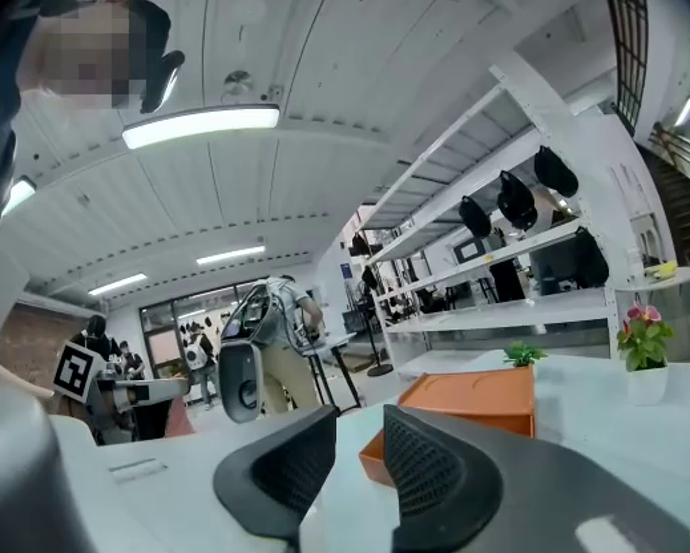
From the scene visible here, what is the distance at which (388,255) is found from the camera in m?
2.174

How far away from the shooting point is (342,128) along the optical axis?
202.3 cm

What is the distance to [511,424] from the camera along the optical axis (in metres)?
0.193

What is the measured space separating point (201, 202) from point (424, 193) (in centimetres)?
278.7

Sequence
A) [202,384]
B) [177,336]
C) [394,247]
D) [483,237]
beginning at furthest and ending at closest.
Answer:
[177,336] → [202,384] → [394,247] → [483,237]

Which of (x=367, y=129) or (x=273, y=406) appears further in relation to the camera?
(x=367, y=129)

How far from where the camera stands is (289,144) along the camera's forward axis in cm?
210.1

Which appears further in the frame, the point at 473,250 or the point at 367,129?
the point at 367,129

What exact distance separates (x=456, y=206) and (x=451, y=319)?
87.6 cm

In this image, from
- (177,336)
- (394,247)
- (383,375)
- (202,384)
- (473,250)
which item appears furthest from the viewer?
(177,336)

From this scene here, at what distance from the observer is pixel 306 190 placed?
302.5cm

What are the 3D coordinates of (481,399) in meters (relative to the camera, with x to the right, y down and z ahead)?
(0.238, 0.208, 0.264)

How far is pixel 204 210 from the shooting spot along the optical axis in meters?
2.596

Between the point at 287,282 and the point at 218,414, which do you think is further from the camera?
the point at 218,414

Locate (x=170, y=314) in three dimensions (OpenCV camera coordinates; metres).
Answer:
(-4.188, 0.769, 3.975)

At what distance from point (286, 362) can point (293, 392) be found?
0.683ft

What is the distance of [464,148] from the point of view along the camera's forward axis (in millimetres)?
1295

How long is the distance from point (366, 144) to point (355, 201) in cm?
121.1

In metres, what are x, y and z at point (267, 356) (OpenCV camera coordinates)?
(-0.465, 0.467, 1.101)

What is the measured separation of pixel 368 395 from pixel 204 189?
3200 mm

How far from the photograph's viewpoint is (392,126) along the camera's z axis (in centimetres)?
217.4

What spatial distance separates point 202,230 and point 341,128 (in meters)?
2.610

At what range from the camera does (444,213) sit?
1326 millimetres
